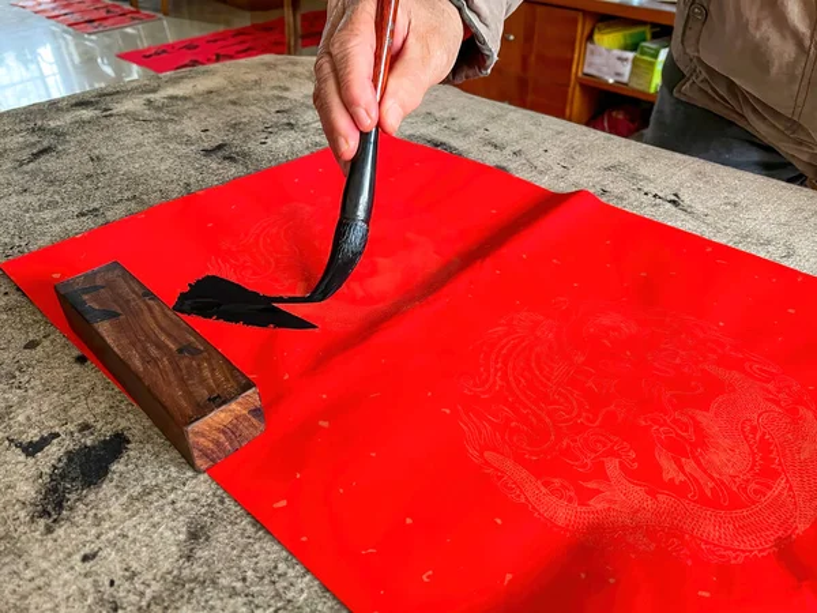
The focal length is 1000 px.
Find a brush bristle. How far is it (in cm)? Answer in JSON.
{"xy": [342, 258], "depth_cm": 78.9}
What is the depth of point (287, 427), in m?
0.664
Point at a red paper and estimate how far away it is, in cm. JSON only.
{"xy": [226, 44], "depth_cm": 303.0}
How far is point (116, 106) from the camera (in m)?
1.137
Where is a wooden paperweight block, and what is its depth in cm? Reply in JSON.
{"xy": [162, 365], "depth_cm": 65.9}
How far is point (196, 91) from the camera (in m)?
1.190
